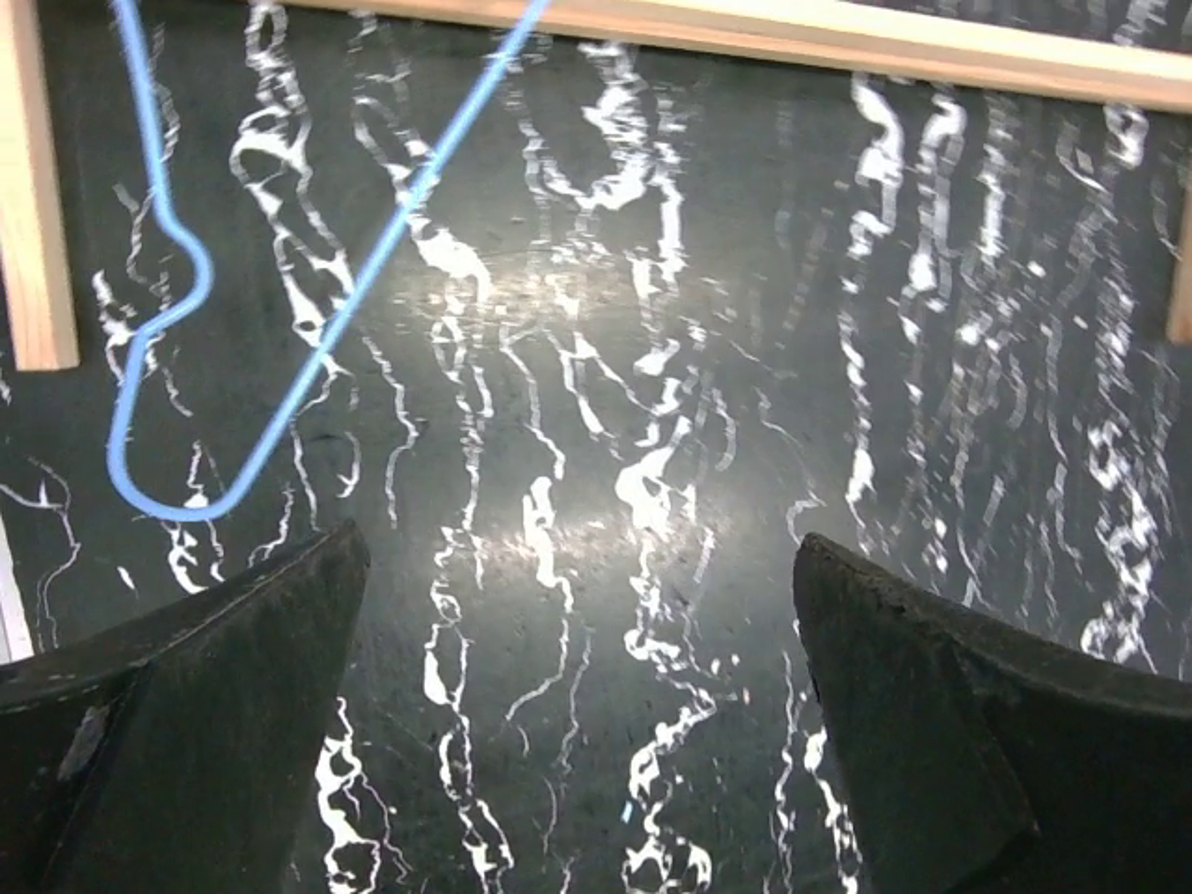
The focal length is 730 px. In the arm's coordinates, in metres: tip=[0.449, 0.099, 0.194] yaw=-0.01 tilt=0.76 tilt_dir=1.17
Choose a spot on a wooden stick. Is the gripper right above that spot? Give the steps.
Wooden stick: at (40, 302)
Where the gripper would land: (437, 426)
Error right in the picture ≈ -0.135 m
Error up in the picture ≈ 0.051 m
Picture right, in the arm's axes = (cos(yaw), sin(yaw)) = (cos(-0.01), sin(-0.01)) = (1.000, -0.010)
Picture up, in the arm's axes = (-sin(yaw), cos(yaw)) = (0.010, 1.000)
Move = error right × picture right + error up × picture up = -0.135 × (1.000, -0.010) + 0.051 × (0.010, 1.000) = (-0.134, 0.052) m
New position = tip + move = (0.449, 0.099) + (-0.134, 0.052) = (0.315, 0.151) m
Distance to move = √((-0.134)² + 0.052²) = 0.144 m
Lined up (within 0.02 m)? 0.144 ≥ 0.02, so no
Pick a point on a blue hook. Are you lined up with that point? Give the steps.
Blue hook: at (243, 485)
Where the gripper would land: (437, 426)
Error right in the picture ≈ -0.079 m
Error up in the picture ≈ -0.021 m
Picture right, in the arm's axes = (cos(yaw), sin(yaw)) = (cos(-0.01), sin(-0.01)) = (1.000, -0.010)
Picture up, in the arm's axes = (-sin(yaw), cos(yaw)) = (0.010, 1.000)
Move = error right × picture right + error up × picture up = -0.079 × (1.000, -0.010) + (-0.021) × (0.010, 1.000) = (-0.079, -0.020) m
New position = tip + move = (0.449, 0.099) + (-0.079, -0.020) = (0.370, 0.079) m
Distance to move = √((-0.079)² + (-0.020)²) = 0.081 m
Lined up (within 0.02 m)? 0.081 ≥ 0.02, so no
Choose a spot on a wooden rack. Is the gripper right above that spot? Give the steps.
Wooden rack: at (809, 32)
Where the gripper would land: (437, 426)
Error right in the picture ≈ 0.148 m
Error up in the picture ≈ 0.161 m
Picture right, in the arm's axes = (cos(yaw), sin(yaw)) = (cos(-0.01), sin(-0.01)) = (1.000, -0.010)
Picture up, in the arm's axes = (-sin(yaw), cos(yaw)) = (0.010, 1.000)
Move = error right × picture right + error up × picture up = 0.148 × (1.000, -0.010) + 0.161 × (0.010, 1.000) = (0.150, 0.160) m
New position = tip + move = (0.449, 0.099) + (0.150, 0.160) = (0.599, 0.259) m
Distance to move = √(0.150² + 0.160²) = 0.219 m
Lined up (within 0.02 m)? 0.219 ≥ 0.02, so no
